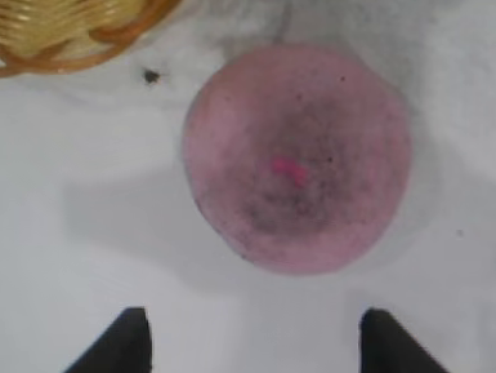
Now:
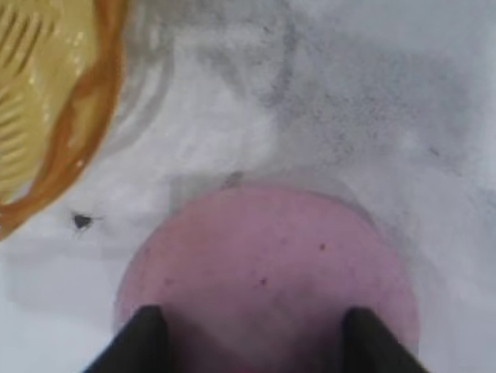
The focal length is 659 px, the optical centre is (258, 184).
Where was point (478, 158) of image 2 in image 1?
[466, 26]
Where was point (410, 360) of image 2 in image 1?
on the gripper
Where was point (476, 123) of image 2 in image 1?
out of view
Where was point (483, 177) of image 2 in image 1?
[469, 42]
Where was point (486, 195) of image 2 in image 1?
[470, 57]
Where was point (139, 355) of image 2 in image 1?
on the gripper
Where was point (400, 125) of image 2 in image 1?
out of view
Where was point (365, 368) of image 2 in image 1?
on the gripper
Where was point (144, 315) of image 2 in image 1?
on the gripper
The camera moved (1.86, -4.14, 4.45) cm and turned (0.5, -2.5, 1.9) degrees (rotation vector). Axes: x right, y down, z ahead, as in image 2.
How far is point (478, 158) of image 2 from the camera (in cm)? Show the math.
In image 1: (466, 26)
Lens distortion: small
Without the rotation = (466, 26) rotated by (-0.5, 2.5, -1.9) degrees = (492, 22)
Disparity in y = 22 - 158 = -136 px
Pixels from centre = 22 - 184 = -162 px
Depth = (focal length · move down - pixels from centre · move ahead) / disparity = (659 · (-4.14) - (-162) · 4.45) / (-136) = (-2728.26 - (-720.9)) / (-136) = -2007.36 / (-136) = 14.8 cm
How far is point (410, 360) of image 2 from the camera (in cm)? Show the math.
In image 1: it moves with the camera, so can't triangulate
Estimated depth ≈ 10.0 cm
